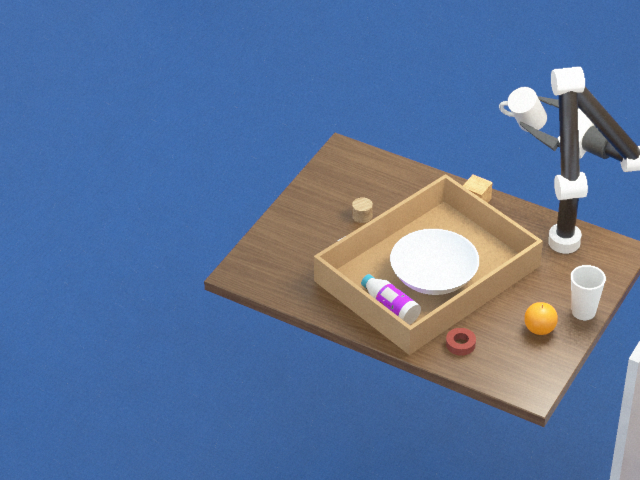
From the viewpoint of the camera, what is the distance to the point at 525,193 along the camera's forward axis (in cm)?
518.2

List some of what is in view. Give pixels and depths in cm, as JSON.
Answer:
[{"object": "bottle", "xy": [392, 298], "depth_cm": 379.5}]

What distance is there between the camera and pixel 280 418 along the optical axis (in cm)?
456.0

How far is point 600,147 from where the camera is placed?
4014 mm

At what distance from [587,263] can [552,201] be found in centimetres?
122.6

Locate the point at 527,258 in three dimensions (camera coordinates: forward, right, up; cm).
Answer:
(388.0, 45.0, -4.0)

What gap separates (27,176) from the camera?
5.256 m

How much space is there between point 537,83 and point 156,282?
142.5 cm

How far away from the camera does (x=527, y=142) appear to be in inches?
210.62

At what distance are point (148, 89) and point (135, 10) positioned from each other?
0.423m

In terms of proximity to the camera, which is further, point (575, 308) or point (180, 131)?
point (180, 131)

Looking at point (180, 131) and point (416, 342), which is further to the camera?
point (180, 131)

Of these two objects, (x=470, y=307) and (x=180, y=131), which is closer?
(x=470, y=307)

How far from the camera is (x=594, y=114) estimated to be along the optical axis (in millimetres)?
3848

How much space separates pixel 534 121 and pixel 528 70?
1486 millimetres

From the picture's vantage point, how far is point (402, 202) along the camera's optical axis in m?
3.983

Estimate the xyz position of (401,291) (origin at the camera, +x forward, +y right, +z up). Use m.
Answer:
(3.880, 0.177, -0.112)

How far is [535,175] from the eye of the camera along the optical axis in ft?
17.190
